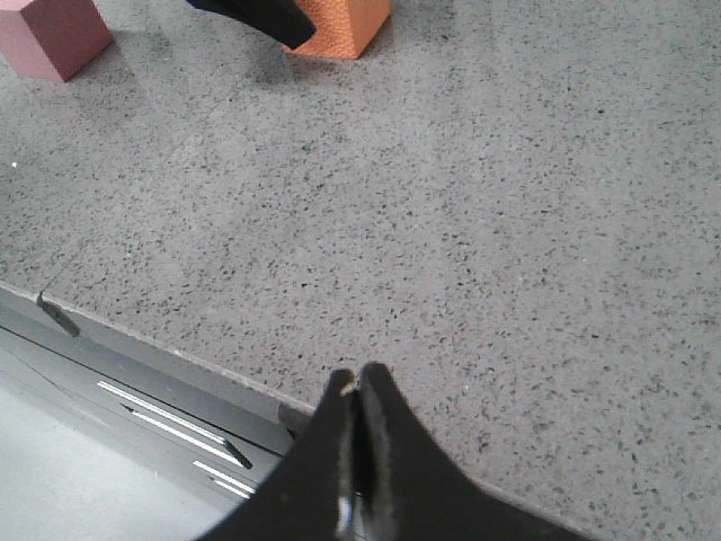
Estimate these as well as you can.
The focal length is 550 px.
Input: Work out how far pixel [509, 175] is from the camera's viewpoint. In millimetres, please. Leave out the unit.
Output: 294
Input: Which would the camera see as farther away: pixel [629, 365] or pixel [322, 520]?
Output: pixel [629, 365]
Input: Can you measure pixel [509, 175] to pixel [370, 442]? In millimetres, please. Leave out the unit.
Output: 232
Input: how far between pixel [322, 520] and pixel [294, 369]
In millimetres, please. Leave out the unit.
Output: 182
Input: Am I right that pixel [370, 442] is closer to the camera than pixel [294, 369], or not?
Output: Yes.
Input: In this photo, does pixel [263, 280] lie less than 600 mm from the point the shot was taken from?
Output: Yes.
